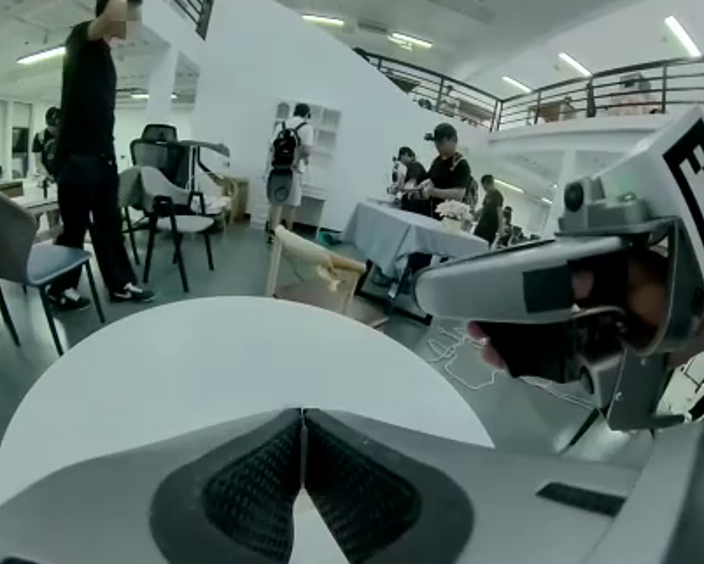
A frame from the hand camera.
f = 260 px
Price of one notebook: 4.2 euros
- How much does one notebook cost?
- One notebook costs 4.2 euros.
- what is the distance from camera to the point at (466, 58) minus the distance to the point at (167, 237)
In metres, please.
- 4.14 metres.
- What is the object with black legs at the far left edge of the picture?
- A chair
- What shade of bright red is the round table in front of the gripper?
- The round table isn't red; it is white.
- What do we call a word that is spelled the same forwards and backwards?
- A word spelled the same in both directions is called a palindrome.
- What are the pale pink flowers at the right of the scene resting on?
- A cloth-covered table
